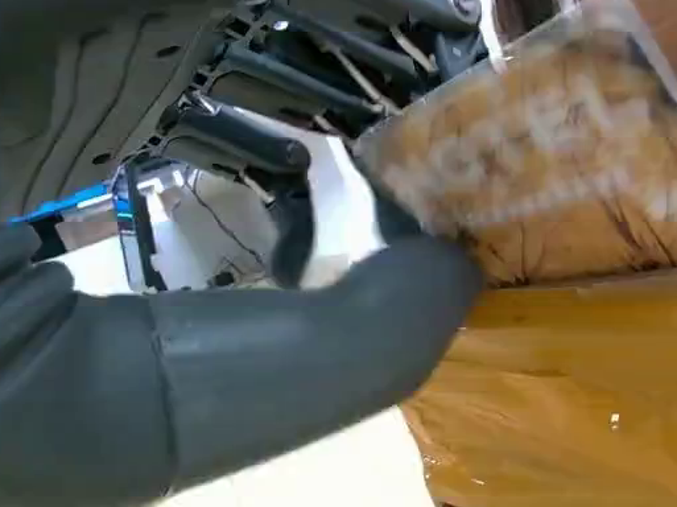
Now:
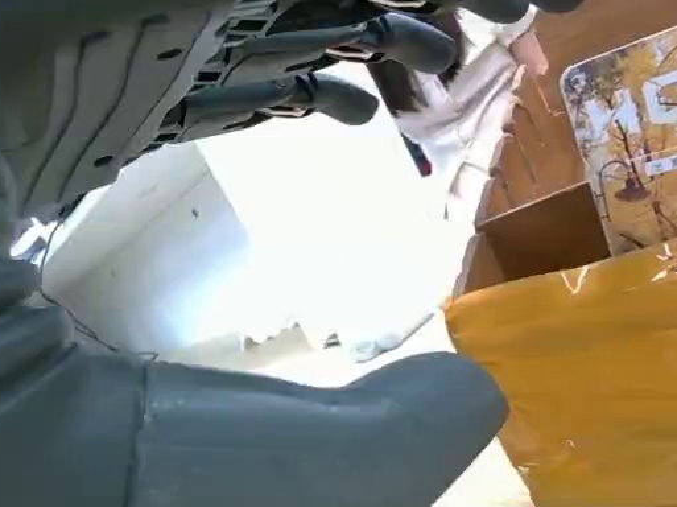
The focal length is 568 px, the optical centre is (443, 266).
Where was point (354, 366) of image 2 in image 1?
hidden
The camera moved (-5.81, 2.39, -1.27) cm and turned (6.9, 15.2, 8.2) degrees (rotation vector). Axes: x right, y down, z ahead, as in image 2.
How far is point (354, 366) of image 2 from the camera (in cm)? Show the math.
In image 1: hidden, so can't triangulate
Depth ≈ 38.9 cm
